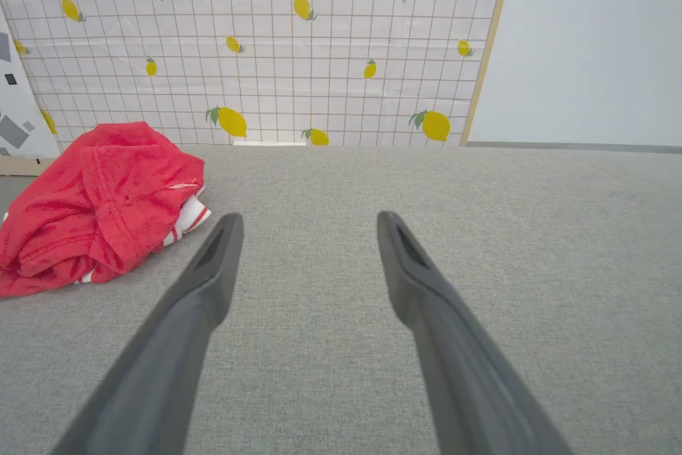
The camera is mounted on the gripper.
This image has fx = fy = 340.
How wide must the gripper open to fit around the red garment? about 17.5 centimetres
